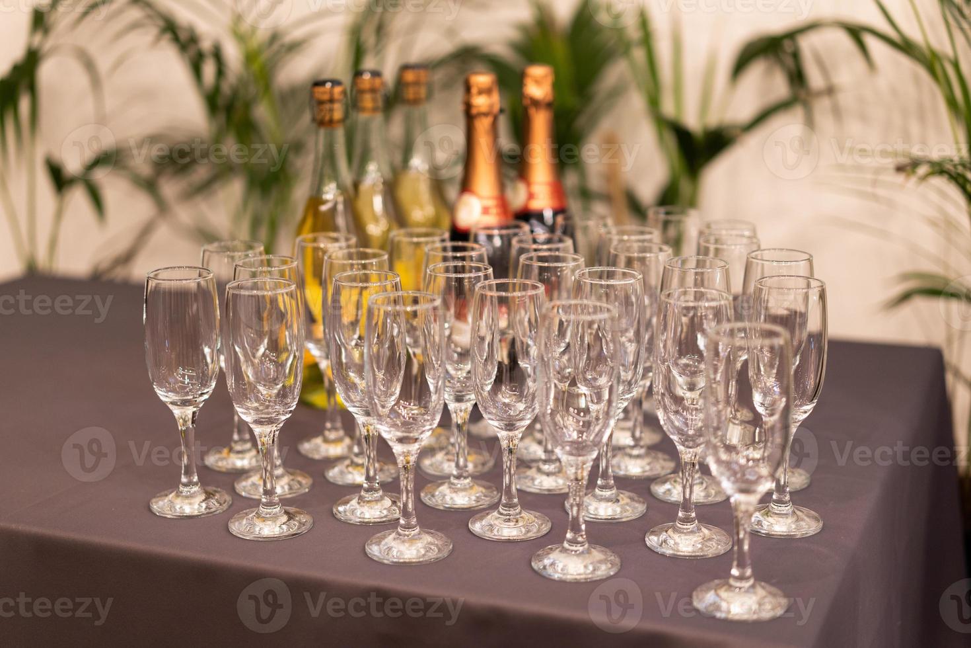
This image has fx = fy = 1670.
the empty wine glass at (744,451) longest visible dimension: 19.9 cm
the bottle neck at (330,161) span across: 3.2 cm
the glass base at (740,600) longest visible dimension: 6.6 cm
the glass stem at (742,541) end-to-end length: 6.2 cm
